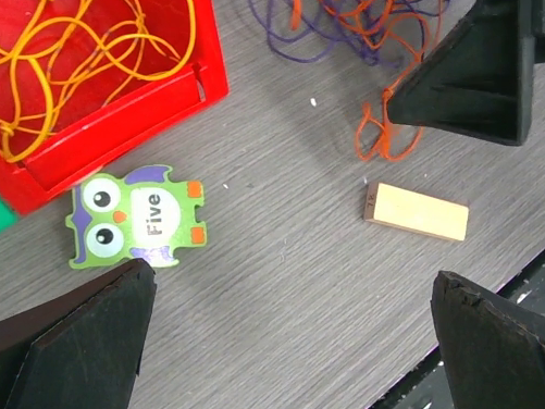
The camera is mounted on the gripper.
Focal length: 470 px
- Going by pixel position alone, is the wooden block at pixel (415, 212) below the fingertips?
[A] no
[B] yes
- [A]
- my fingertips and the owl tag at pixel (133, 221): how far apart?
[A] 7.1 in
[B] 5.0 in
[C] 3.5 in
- [B]
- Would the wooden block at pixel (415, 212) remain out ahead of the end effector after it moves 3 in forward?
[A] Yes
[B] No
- [A]
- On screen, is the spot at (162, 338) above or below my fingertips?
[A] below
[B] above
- [A]
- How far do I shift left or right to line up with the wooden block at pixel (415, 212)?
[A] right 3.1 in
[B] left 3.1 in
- [A]
